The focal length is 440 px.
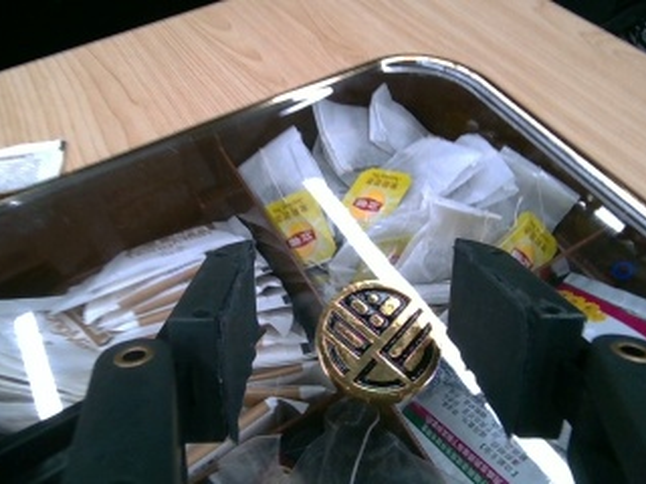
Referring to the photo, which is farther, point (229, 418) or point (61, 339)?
point (61, 339)

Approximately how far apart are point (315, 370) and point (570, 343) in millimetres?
84

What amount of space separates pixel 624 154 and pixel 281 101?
0.22m

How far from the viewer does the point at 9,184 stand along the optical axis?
246 millimetres

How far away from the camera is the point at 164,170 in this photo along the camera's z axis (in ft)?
0.63

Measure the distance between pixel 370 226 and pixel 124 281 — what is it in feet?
0.32

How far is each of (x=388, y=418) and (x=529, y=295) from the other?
7.2 centimetres

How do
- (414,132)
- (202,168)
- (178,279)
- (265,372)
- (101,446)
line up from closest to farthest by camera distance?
(101,446) → (265,372) → (178,279) → (202,168) → (414,132)

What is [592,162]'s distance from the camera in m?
0.18

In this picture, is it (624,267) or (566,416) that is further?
(624,267)

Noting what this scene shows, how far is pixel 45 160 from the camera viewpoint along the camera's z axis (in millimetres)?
261

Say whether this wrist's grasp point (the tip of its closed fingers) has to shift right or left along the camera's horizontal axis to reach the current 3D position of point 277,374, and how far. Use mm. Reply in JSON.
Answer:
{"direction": "left", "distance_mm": 21}

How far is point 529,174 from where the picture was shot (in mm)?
194

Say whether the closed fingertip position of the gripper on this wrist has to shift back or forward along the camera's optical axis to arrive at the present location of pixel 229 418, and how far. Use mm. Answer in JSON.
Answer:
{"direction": "back", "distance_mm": 39}

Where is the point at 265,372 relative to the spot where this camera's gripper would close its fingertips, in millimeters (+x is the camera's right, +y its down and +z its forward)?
(-25, 35, 27)

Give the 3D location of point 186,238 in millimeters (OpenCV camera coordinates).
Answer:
(-59, -1, 190)

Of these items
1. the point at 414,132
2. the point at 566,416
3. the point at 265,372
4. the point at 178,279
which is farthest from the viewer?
the point at 414,132

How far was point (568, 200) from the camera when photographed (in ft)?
0.62

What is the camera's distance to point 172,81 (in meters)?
0.31

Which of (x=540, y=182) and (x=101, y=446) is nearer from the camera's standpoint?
(x=101, y=446)

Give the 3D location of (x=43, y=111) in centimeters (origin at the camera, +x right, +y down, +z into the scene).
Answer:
(-18.7, -8.7, 28.9)

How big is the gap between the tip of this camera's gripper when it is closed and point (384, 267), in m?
0.06

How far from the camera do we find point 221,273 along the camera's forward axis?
0.09m

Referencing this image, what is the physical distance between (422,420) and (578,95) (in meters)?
0.26

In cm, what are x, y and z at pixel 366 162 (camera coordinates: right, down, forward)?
(2.0, -3.7, 20.6)

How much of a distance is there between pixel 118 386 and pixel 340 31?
13.53 inches

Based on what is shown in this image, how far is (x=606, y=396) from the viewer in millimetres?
61
